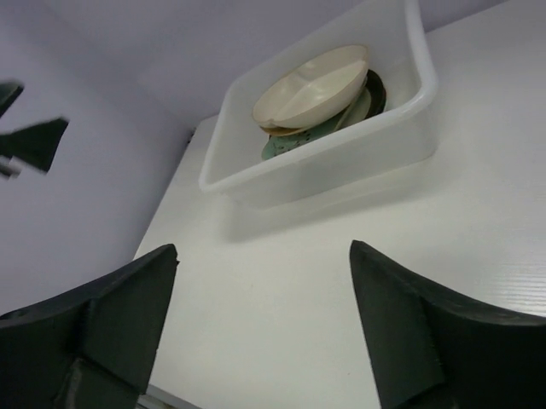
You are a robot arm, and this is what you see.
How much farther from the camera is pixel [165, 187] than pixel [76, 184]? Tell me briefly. Around 19.3 centimetres, I think.
